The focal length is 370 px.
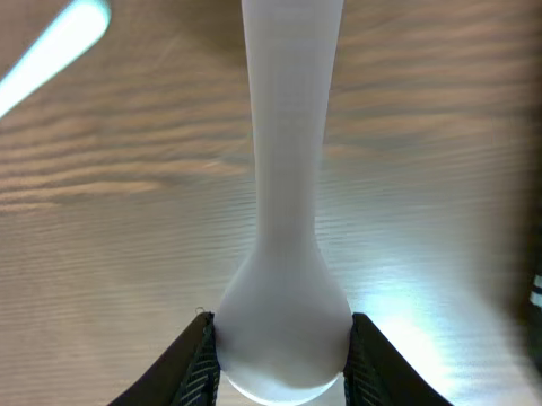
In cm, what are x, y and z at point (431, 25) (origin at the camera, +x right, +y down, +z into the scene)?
(9.2, -10.2, 20.7)

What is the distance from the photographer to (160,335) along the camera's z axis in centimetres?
27.3

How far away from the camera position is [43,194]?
0.251m

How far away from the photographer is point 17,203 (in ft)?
0.836

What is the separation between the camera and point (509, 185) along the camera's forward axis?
22.6 cm

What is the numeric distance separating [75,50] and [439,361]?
321 millimetres

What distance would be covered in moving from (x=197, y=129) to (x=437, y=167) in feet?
0.501

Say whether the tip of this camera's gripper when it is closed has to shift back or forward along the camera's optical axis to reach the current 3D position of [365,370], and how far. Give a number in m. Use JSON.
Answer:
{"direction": "back", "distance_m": 0.027}

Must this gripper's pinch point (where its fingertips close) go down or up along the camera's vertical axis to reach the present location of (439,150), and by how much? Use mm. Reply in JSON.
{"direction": "up", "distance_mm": 66}

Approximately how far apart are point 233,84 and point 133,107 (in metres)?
0.065

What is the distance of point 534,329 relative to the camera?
0.247 meters

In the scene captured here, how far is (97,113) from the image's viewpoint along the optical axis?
9.22 inches

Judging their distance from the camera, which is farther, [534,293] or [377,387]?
[534,293]

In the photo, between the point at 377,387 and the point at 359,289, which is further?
the point at 359,289

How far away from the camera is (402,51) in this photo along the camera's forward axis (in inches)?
8.32

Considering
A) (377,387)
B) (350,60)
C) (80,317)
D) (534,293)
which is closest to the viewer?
(377,387)

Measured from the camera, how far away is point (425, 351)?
10.24 inches

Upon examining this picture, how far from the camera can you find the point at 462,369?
0.859ft

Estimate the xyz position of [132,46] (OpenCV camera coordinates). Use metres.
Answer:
(-0.084, -0.095, 0.222)

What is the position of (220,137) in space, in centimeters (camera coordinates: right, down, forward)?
(-3.2, -4.2, 23.2)

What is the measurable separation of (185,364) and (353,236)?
0.187m

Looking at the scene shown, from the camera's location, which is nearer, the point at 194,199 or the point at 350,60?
the point at 350,60

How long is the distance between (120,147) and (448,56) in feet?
0.685

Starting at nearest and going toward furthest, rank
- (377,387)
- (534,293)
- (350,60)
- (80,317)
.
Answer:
(377,387)
(350,60)
(534,293)
(80,317)

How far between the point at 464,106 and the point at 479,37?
3.9 centimetres

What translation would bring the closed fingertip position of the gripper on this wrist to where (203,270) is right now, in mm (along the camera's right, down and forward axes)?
(-48, 13, 162)

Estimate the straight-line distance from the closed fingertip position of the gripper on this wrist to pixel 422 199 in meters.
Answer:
0.172
